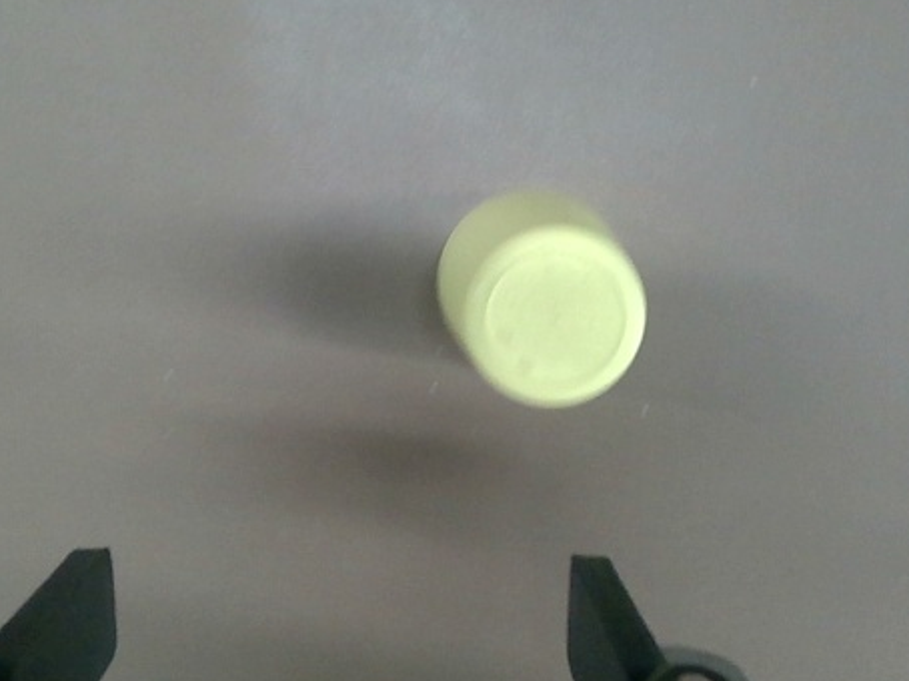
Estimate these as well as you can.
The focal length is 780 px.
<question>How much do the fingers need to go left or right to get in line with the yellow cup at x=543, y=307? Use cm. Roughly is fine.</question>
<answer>6 cm to the right.</answer>
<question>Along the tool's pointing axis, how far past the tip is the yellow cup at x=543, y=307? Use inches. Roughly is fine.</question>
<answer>3 in along the approach axis.</answer>
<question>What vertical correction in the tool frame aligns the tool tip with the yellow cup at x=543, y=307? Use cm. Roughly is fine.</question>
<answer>It's 5 cm up in the gripper's frame.</answer>
